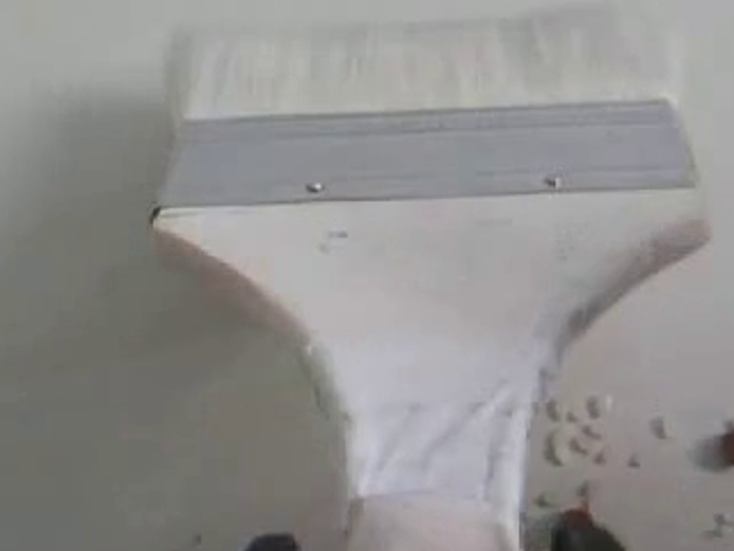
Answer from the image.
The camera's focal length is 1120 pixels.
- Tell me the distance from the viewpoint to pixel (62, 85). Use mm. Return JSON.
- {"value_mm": 277}
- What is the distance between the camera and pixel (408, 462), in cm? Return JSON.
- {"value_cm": 11.6}
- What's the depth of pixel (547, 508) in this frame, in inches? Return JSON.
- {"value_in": 9.4}
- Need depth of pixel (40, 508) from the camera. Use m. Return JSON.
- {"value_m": 0.257}
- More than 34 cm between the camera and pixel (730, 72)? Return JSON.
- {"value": false}
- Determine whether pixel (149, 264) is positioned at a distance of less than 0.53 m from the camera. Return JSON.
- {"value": true}
